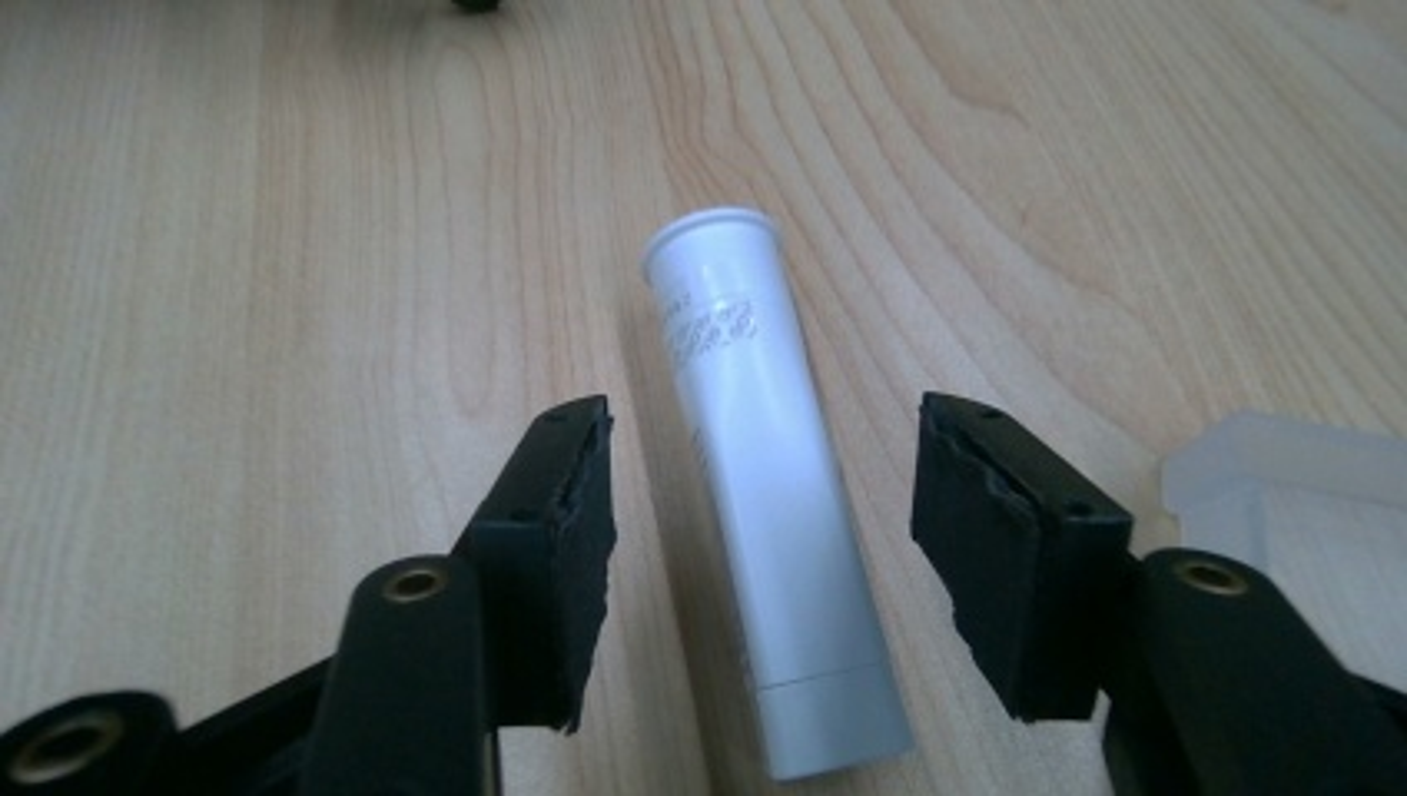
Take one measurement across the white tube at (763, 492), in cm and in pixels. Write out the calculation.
True size ~ 1.9 cm
Edge pixels: (719, 503), (838, 474)
Apparent size = sqrt((838 - 719)**2 + (503 - 474)**2) = 122 px
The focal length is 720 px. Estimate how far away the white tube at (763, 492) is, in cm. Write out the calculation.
Distance from the camera = focal length * true size / apparent size = 720 * 1.9 / 122 = 11.2 cm
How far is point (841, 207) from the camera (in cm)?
15.7
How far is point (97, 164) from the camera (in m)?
0.162
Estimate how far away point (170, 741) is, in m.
0.054
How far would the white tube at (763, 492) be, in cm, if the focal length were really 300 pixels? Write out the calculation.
Distance from the camera = focal length * true size / apparent size = 300 * 1.9 / 122 = 4.7 cm
